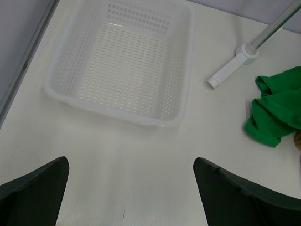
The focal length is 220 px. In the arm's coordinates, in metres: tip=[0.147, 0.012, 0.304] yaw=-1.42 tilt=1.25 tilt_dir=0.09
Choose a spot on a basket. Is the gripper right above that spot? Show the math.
Basket: at (175, 83)
Where the gripper would land: (108, 200)
Error right in the picture ≈ 0.126 m
Error up in the picture ≈ 0.240 m
Picture right, in the arm's axes = (cos(yaw), sin(yaw)) = (cos(-1.42), sin(-1.42)) = (0.150, -0.989)
Picture up, in the arm's axes = (-sin(yaw), cos(yaw)) = (0.989, 0.150)
Move = error right * picture right + error up * picture up = 0.126 * (0.150, -0.989) + 0.240 * (0.989, 0.150) = (0.256, -0.089) m
New position = tip + move = (0.147, 0.012) + (0.256, -0.089) = (0.403, -0.077) m
Distance to move = sqrt(0.256^2 + (-0.089)^2) = 0.271 m
Lined up (within 0.02 m)? 0.271 >= 0.02, so no
